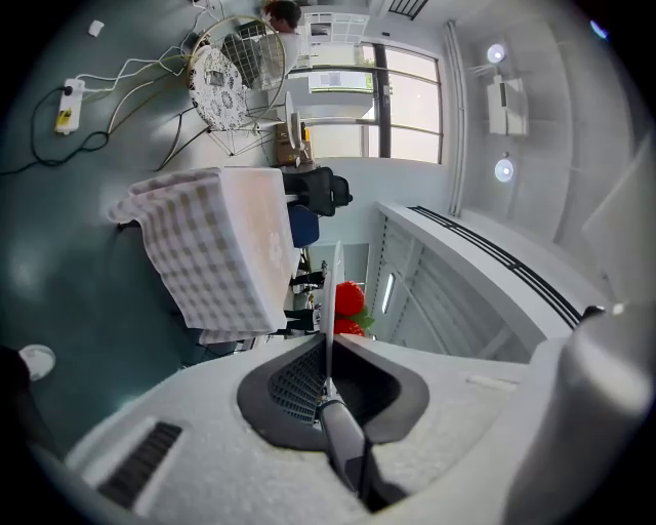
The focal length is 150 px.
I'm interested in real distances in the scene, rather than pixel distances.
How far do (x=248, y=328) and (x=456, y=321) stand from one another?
2.482m

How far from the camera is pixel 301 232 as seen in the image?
152.7cm

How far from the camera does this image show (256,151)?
71.17 inches

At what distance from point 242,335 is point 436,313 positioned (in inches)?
108.23

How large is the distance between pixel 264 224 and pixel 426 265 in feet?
9.060

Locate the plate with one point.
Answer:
(335, 272)

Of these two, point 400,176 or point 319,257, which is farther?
point 319,257

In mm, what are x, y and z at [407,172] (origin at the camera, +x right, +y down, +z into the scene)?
(2137, -2358, 3603)

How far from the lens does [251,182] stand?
462mm

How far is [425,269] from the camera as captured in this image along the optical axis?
98.85 inches

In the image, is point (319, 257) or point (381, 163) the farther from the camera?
point (319, 257)

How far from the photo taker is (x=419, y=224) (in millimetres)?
2320

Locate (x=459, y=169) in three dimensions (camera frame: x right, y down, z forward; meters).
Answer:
(3.649, -2.509, 3.167)

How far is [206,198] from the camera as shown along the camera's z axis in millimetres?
307

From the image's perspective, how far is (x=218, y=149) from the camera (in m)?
1.014

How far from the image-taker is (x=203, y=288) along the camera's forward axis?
1.475 ft

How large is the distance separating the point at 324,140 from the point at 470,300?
176.68 inches

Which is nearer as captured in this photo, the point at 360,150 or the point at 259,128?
the point at 259,128

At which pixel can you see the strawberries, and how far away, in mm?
[349, 300], 129 mm
